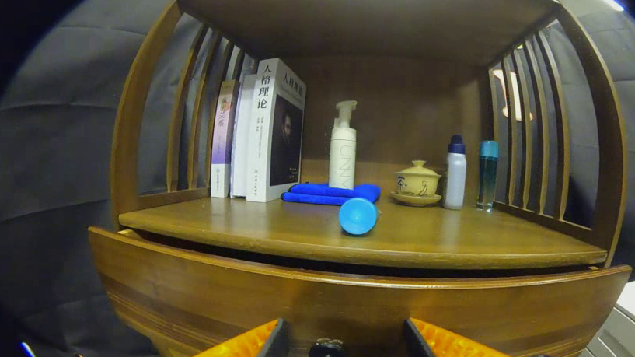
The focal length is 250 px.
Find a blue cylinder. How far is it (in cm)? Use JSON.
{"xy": [358, 215], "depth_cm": 20.4}
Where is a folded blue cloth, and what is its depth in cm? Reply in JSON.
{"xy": [322, 194], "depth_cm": 37.9}
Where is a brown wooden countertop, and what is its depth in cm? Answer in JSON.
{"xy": [462, 240], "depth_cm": 20.7}
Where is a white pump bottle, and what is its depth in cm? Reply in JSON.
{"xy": [343, 147], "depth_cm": 40.9}
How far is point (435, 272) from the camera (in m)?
0.17
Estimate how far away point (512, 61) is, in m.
0.30
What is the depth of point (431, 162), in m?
0.51
